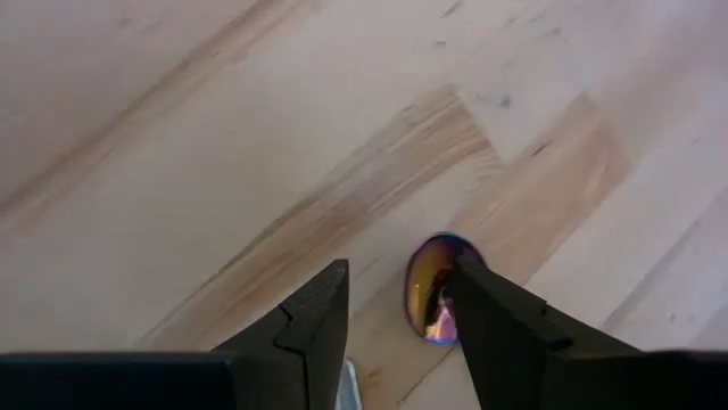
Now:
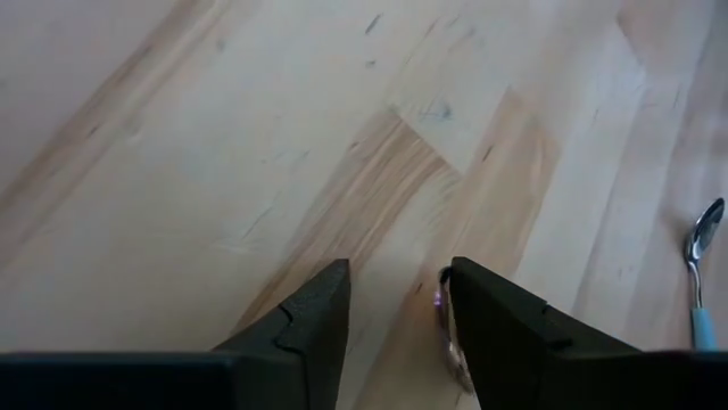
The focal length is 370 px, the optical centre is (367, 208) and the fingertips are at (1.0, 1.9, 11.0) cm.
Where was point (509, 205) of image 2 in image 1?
[550, 204]
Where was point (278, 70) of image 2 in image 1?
[356, 35]
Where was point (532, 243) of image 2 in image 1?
[568, 248]
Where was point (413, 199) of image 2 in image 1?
[450, 169]
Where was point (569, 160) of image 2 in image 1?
[640, 179]
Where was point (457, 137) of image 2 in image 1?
[511, 126]
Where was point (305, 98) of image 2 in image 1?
[373, 62]
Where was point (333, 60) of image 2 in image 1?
[406, 35]
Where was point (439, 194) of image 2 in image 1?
[477, 172]
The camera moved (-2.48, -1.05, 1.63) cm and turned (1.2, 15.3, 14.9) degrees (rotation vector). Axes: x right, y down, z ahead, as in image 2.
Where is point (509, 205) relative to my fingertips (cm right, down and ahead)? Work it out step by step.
In image 1: (550, 204)
Lens distortion: small
Without the rotation = (550, 204) rotated by (-1.2, -15.3, -14.9) degrees = (434, 181)
Disparity in x = 434 − 509 = -75 px
Pixels from centre = 434 − 367 = 67 px
Depth = (focal length × move right − pixels from centre × move ahead) ÷ disparity = (370 × (-2.48) − 67 × 1.63) ÷ (-75) = (-917.6 − 109.21) ÷ (-75) = -1026.81 ÷ (-75) = 13.7 cm
Right of the camera = (x − centre x) × depth ÷ focal length = (509 − 367) × 13.7 ÷ 370 = 5.3 cm
Down from the camera = (y − centre y) × depth ÷ focal length = (205 − 208) × 13.7 ÷ 370 = -0.1 cm
Offset = (right, down, depth) − fingertips = (5.3, -0.1, 13.7) − (1.0, 1.9, 11.0) = (4.3, -2.0, 2.7) cm
Between the fingers? no
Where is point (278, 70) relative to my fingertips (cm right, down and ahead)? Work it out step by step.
In image 1: (356, 35)
Lens distortion: small
Without the rotation = (356, 35) rotated by (-1.2, -15.3, -14.9) degrees = (209, 56)
Disparity in x = 209 − 278 = -69 px
Pixels from centre = 209 − 367 = -158 px
Depth = (focal length × move right − pixels from centre × move ahead) ÷ disparity = (370 × (-2.48) − (-158) × 1.63) ÷ (-69) = (-917.6 − (-257.54)) ÷ (-69) = -660.06 ÷ (-69) = 9.6 cm
Right of the camera = (x − centre x) × depth ÷ focal length = (278 − 367) × 9.6 ÷ 370 = -2.3 cm
Down from the camera = (y − centre y) × depth ÷ focal length = (70 − 208) × 9.6 ÷ 370 = -3.6 cm
Offset = (right, down, depth) − fingertips = (-2.3, -3.6, 9.6) − (1.0, 1.9, 11.0) = (-3.3, -5.5, -1.4) cm
Between the fingers? no
